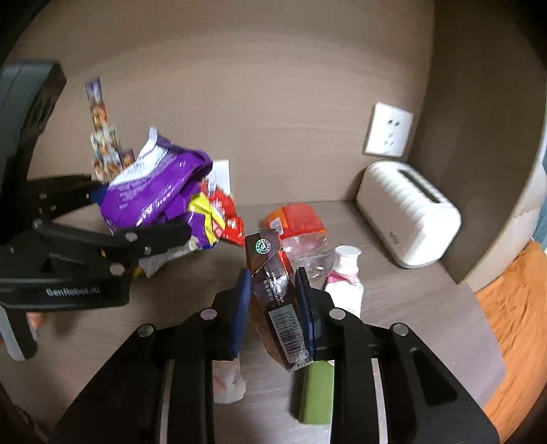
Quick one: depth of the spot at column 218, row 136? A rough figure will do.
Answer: ~26 centimeters
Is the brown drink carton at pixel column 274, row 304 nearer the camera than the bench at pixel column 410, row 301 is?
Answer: yes
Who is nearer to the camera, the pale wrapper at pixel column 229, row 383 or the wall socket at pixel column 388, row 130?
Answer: the pale wrapper
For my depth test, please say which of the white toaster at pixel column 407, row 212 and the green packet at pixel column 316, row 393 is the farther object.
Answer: the white toaster
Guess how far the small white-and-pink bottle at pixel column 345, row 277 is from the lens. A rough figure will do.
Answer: ~23 centimeters
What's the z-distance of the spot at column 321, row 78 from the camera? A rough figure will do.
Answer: ~22 centimeters
